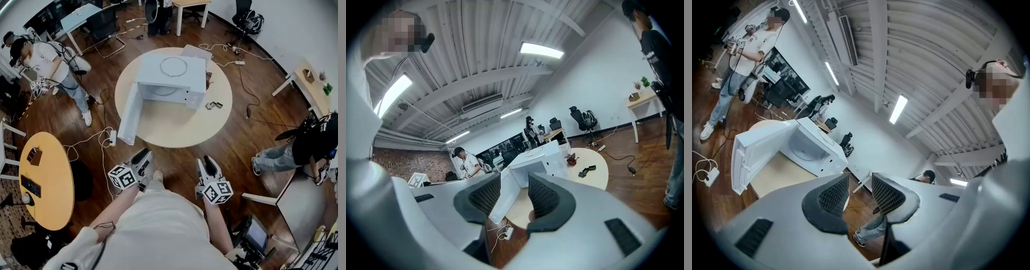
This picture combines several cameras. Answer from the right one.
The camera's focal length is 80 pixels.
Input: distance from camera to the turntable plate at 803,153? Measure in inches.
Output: 22.1 in.
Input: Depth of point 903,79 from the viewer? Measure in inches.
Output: 65.1 in.
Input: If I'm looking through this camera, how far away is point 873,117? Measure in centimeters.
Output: 356.3 cm.
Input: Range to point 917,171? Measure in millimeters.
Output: 2731 mm.
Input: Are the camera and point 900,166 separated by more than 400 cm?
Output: No.
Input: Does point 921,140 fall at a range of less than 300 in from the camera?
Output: Yes.
